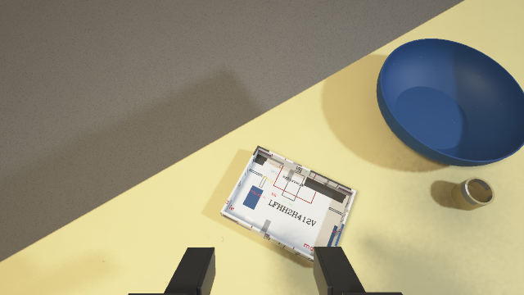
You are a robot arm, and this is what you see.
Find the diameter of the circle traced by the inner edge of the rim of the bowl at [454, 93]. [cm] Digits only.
16.3

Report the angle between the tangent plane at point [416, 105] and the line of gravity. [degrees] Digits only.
90

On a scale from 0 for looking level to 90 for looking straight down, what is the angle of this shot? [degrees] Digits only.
63

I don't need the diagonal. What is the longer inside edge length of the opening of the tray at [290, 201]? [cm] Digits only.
10.8

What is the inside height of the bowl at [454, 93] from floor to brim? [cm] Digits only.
4.6

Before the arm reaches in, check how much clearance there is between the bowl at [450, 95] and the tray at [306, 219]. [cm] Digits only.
7.5

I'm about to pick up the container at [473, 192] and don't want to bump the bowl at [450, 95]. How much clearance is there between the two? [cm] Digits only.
1.1

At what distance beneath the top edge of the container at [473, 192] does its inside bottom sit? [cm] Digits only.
1.8

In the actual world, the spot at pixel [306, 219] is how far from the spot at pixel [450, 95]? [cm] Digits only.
25.7

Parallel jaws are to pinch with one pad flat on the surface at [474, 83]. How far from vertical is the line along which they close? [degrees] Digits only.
46

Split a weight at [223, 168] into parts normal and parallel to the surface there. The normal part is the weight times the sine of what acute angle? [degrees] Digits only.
90

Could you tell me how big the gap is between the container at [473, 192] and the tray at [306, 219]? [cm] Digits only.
11.2

